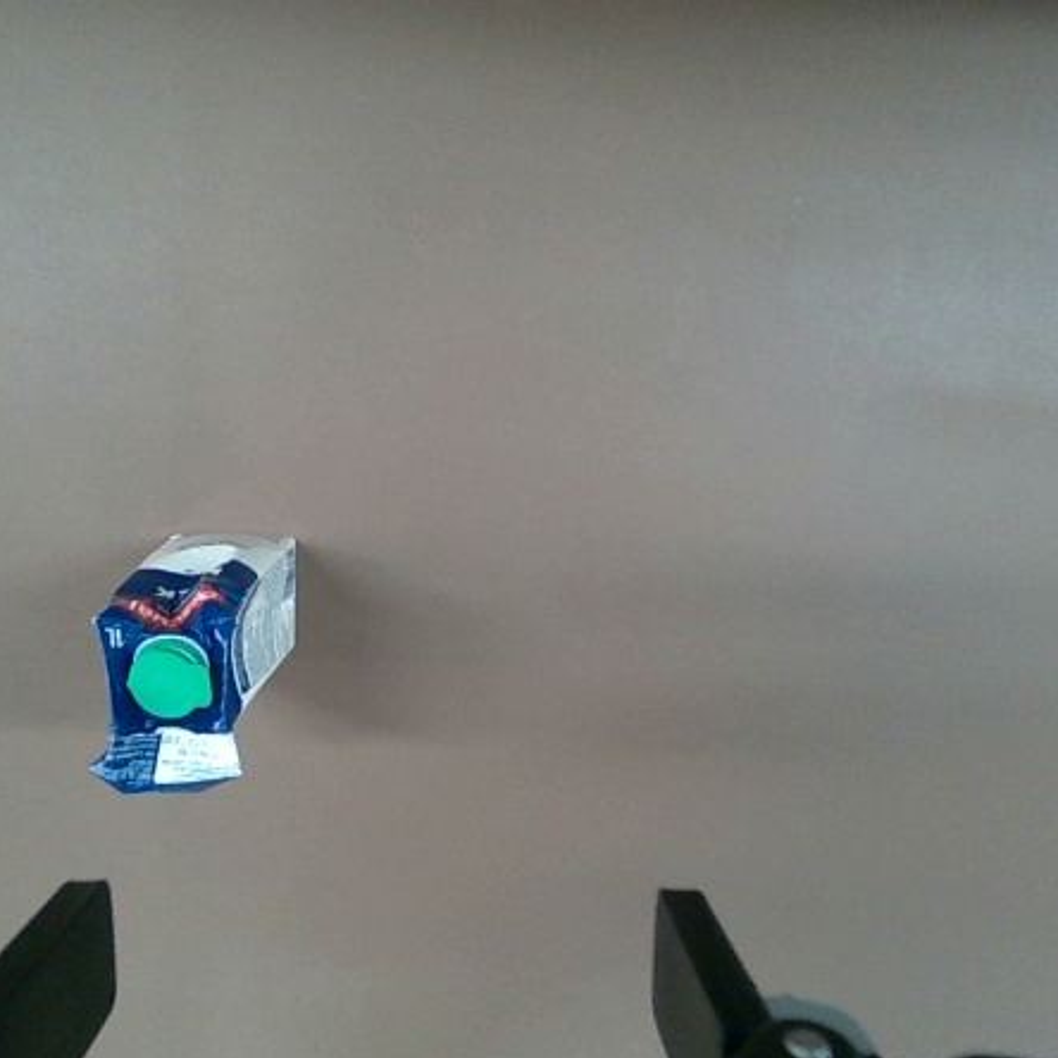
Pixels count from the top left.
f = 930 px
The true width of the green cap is 0.034 m.
